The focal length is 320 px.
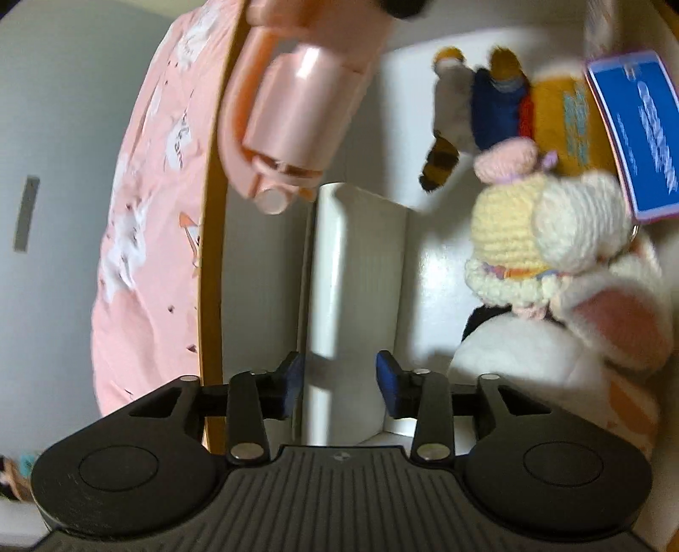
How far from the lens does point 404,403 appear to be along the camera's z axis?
0.095 meters

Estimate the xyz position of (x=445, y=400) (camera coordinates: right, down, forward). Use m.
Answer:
(0.029, 0.034, 0.081)

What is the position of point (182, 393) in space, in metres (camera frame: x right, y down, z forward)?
(-0.048, 0.033, 0.080)

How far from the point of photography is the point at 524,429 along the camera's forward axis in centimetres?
6.0

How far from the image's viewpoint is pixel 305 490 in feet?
0.161

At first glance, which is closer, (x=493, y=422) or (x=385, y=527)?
(x=385, y=527)

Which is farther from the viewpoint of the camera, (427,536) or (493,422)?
(493,422)

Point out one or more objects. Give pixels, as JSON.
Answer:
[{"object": "white slab", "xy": [357, 272]}]

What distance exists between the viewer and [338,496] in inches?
1.88

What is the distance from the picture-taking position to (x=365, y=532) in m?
0.039

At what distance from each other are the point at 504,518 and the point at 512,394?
0.162ft

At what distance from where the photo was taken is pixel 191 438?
5.9cm

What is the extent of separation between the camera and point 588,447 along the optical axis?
47 mm

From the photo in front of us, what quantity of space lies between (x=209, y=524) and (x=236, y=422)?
1.32 inches

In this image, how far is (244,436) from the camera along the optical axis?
64 mm

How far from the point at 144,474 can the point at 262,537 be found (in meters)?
0.027

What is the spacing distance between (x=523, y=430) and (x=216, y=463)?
7.0 centimetres
